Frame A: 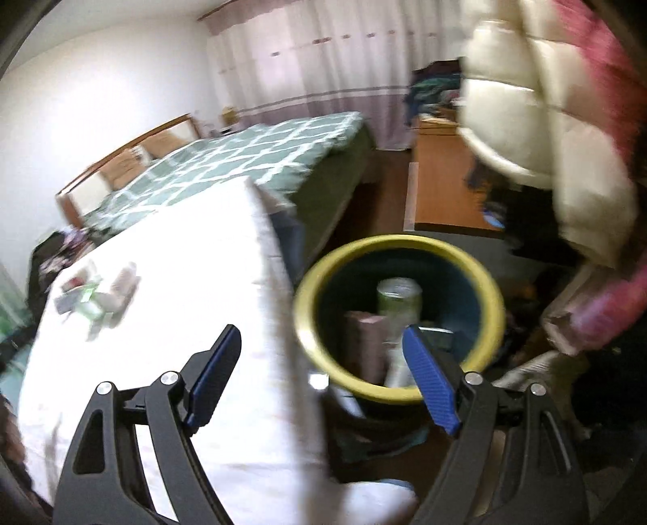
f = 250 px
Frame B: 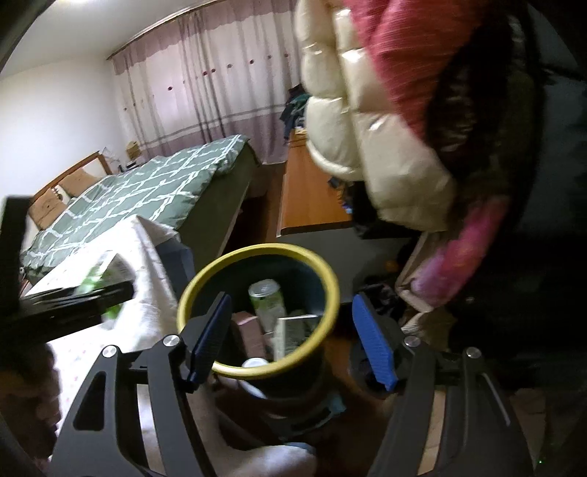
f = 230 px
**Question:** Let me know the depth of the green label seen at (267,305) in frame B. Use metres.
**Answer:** about 0.384 m

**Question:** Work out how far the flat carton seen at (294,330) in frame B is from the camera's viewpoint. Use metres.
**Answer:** about 0.379 m

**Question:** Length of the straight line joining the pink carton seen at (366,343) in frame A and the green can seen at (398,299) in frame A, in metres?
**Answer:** about 0.085 m

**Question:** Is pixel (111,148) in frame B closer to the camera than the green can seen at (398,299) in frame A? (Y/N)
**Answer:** N

